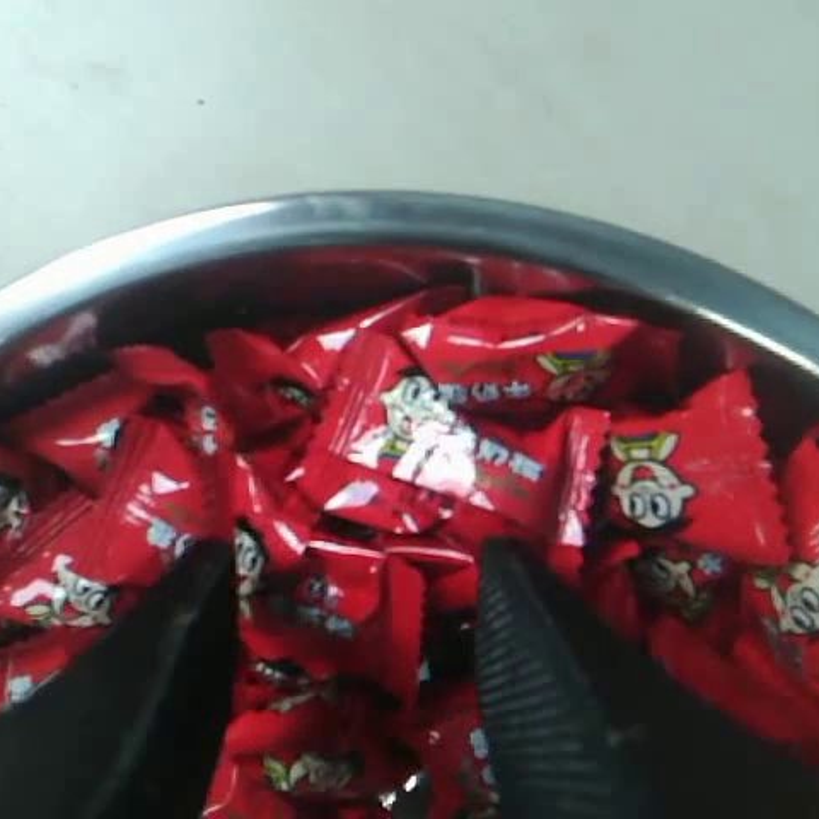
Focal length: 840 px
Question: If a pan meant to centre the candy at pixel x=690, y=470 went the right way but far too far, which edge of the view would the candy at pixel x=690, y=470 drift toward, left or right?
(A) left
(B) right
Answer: (A)

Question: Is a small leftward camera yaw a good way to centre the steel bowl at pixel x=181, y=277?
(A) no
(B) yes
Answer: (B)

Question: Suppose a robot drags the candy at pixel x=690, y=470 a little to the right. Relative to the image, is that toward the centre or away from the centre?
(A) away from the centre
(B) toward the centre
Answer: (A)

